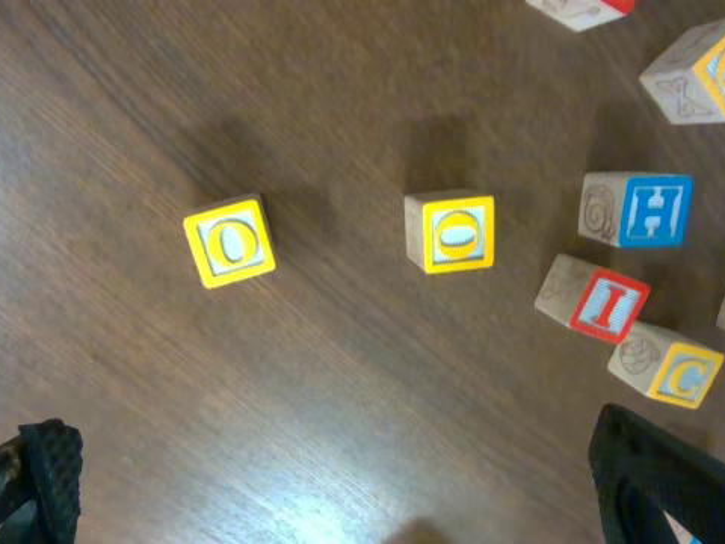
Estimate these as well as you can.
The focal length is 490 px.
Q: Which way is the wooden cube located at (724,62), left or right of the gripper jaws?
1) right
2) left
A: 1
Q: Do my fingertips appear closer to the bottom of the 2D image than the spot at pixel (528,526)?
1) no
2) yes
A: 1
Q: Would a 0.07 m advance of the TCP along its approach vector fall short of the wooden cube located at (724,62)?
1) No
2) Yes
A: 2
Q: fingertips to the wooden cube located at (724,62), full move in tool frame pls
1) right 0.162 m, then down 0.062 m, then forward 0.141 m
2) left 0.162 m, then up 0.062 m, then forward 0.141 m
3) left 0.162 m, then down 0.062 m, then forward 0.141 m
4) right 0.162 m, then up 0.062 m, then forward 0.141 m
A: 4
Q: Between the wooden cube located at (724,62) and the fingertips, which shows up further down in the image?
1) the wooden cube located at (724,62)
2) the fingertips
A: 2
